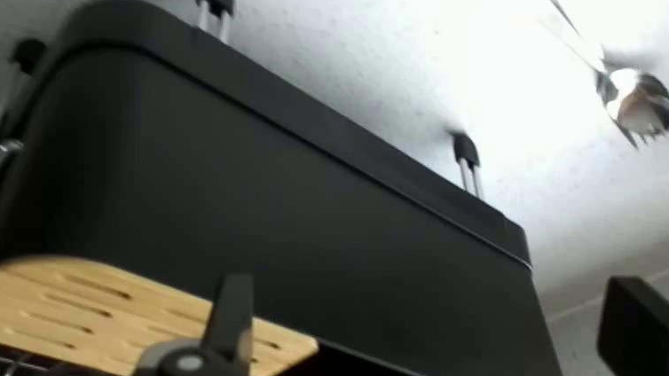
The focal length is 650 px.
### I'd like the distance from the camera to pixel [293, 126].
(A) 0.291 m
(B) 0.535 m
A

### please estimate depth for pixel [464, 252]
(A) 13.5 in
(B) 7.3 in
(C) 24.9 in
A

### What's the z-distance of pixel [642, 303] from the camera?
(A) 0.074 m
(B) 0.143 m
B

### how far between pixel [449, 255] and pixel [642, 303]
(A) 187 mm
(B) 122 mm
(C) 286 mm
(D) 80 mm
A

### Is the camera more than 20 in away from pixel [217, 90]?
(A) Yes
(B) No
B

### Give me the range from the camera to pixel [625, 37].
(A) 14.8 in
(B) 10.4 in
A

